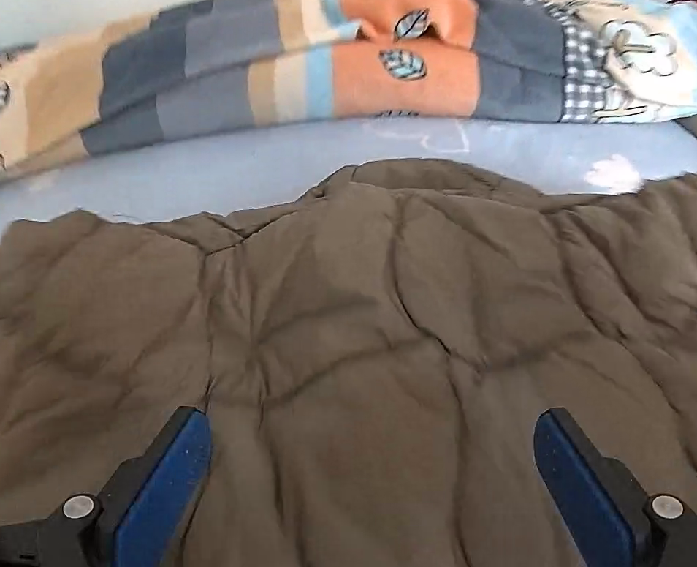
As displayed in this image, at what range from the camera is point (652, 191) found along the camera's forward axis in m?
0.21

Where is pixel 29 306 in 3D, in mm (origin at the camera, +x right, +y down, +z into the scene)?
(-143, 10, 165)

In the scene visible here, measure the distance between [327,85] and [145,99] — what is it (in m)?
0.21

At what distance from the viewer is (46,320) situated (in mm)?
162

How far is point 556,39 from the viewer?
0.44 metres

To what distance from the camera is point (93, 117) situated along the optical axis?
43.6cm

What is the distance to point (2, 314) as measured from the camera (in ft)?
0.54

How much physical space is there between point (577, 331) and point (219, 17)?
1.693 ft

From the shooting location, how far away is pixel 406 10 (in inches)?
17.47

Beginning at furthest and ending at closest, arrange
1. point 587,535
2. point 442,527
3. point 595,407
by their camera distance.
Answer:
point 595,407, point 442,527, point 587,535

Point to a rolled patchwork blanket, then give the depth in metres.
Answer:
(302, 57), 0.445 metres

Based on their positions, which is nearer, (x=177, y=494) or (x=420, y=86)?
(x=177, y=494)

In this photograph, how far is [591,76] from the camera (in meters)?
0.45

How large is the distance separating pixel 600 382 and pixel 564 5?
61.0cm

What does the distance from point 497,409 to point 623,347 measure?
0.207 ft

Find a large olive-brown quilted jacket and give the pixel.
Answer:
[375,328]

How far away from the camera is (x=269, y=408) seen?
14.9 cm

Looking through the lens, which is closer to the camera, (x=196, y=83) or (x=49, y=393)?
(x=49, y=393)

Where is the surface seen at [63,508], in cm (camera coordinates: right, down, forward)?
(-5.5, 4.2, 6.5)
